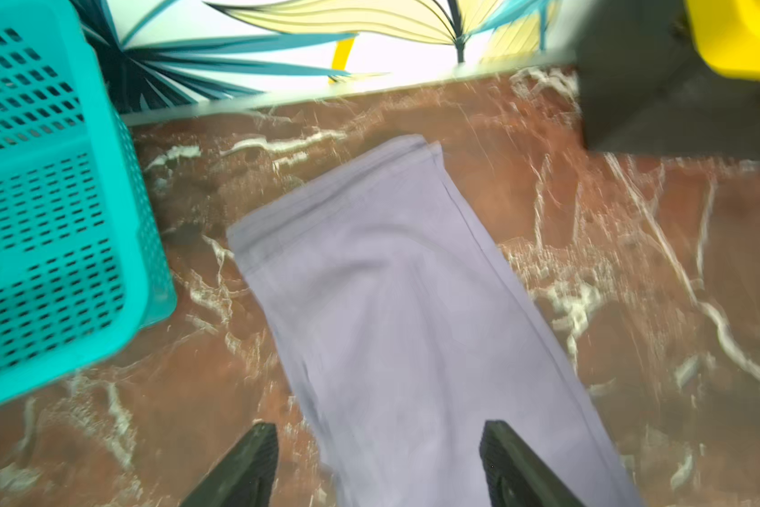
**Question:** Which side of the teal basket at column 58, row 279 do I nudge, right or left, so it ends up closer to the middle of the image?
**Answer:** Left

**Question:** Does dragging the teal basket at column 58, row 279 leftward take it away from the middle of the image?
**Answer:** Yes

